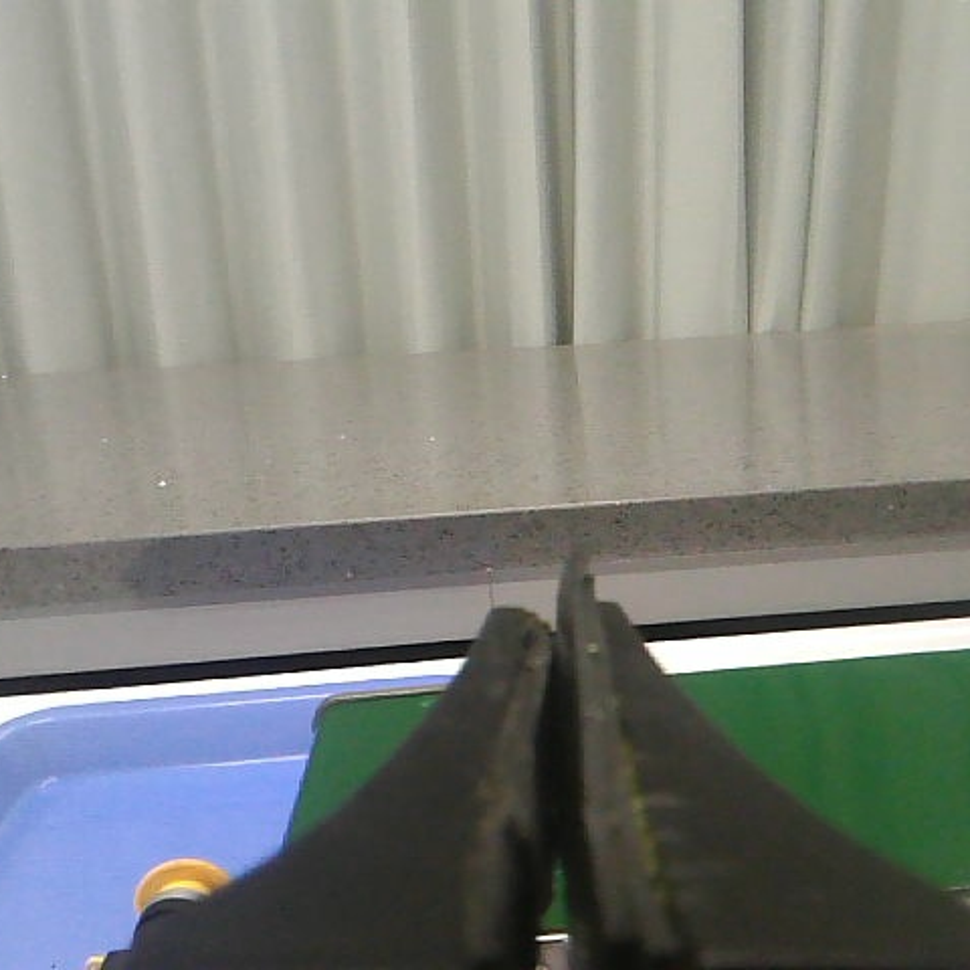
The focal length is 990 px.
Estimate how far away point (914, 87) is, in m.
1.12
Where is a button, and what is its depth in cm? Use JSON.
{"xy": [180, 884], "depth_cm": 38.0}
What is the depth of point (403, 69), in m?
1.07
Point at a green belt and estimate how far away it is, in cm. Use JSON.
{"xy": [916, 748], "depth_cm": 37.9}
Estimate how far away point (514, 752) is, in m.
0.09
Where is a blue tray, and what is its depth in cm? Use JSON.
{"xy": [49, 809], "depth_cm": 48.4}
